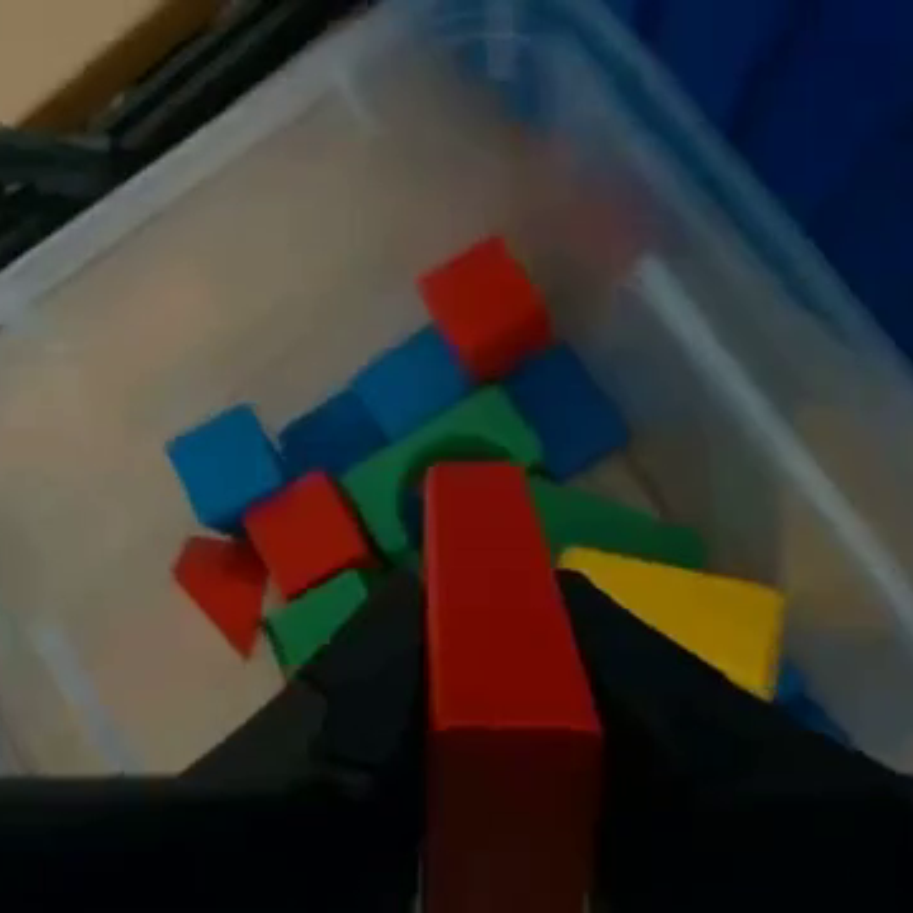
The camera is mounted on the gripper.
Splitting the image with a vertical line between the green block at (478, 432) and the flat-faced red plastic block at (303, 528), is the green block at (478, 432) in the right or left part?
right
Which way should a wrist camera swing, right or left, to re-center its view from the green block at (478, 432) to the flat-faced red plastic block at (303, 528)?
left
